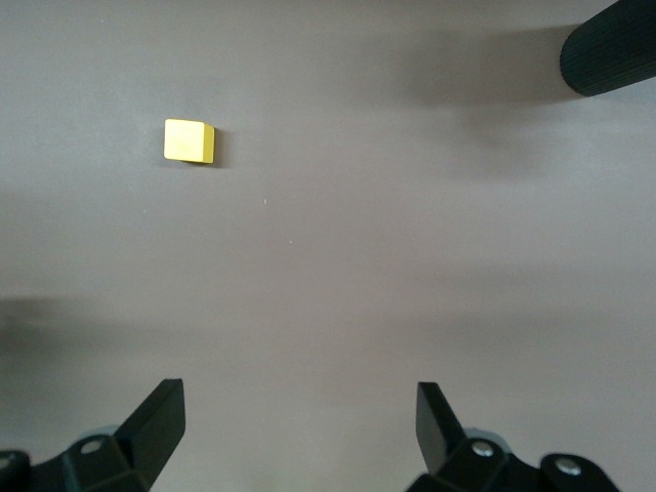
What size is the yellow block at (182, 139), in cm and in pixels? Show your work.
Real size ≈ 6.1 cm
Edge pixels: (165, 138), (213, 143)
Apparent size = √((213 − 165)² + (143 − 138)²) = 48 px
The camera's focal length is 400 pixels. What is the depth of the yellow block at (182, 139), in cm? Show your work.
Distance = focal length × real size ÷ apparent size = 400 × 6.1 ÷ 48 = 50.8 cm
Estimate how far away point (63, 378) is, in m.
0.608
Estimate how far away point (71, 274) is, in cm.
58.0
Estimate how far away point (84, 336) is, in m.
0.597
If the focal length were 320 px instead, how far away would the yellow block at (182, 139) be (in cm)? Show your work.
Distance = focal length × real size ÷ apparent size = 320 × 6.1 ÷ 48 = 40.7 cm
